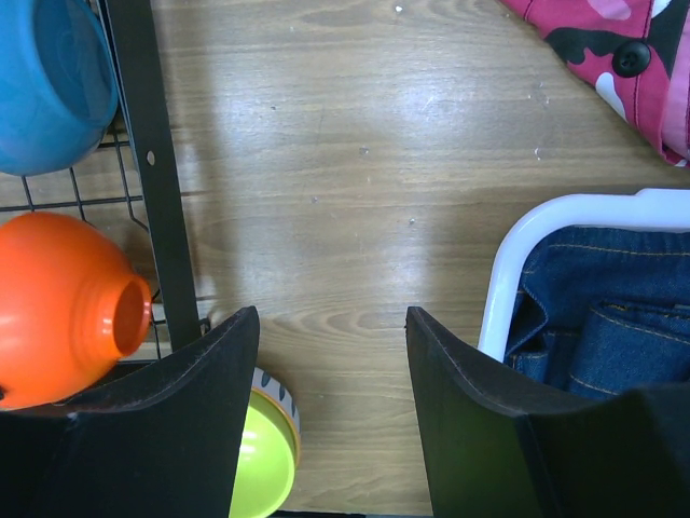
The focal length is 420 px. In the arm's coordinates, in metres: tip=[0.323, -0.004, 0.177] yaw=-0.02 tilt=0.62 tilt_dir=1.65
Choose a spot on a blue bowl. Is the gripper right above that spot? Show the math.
Blue bowl: at (58, 86)
Where the gripper would land: (354, 232)
Gap right in the image ~ -0.144 m
Gap up in the image ~ 0.089 m
Image right, in the arm's axes = (cos(yaw), sin(yaw)) = (cos(-0.02), sin(-0.02)) = (1.000, -0.020)
Image up, in the arm's axes = (-sin(yaw), cos(yaw)) = (0.020, 1.000)
Move = gap right * image right + gap up * image up = -0.144 * (1.000, -0.020) + 0.089 * (0.020, 1.000) = (-0.142, 0.092) m
Goal = tip + move = (0.323, -0.004) + (-0.142, 0.092) = (0.181, 0.088) m
Distance to move = sqrt((-0.142)**2 + 0.092**2) = 0.169 m
Lined up (within 0.02 m)? 0.169 >= 0.02, so no
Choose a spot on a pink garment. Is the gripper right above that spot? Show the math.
Pink garment: at (623, 45)
Where the gripper would land: (354, 232)
Gap right in the image ~ 0.153 m
Gap up in the image ~ 0.113 m
Image right, in the arm's axes = (cos(yaw), sin(yaw)) = (cos(-0.02), sin(-0.02)) = (1.000, -0.020)
Image up, in the arm's axes = (-sin(yaw), cos(yaw)) = (0.020, 1.000)
Move = gap right * image right + gap up * image up = 0.153 * (1.000, -0.020) + 0.113 * (0.020, 1.000) = (0.155, 0.110) m
Goal = tip + move = (0.323, -0.004) + (0.155, 0.110) = (0.478, 0.106) m
Distance to move = sqrt(0.155**2 + 0.110**2) = 0.190 m
Lined up (within 0.02 m)? 0.190 >= 0.02, so no
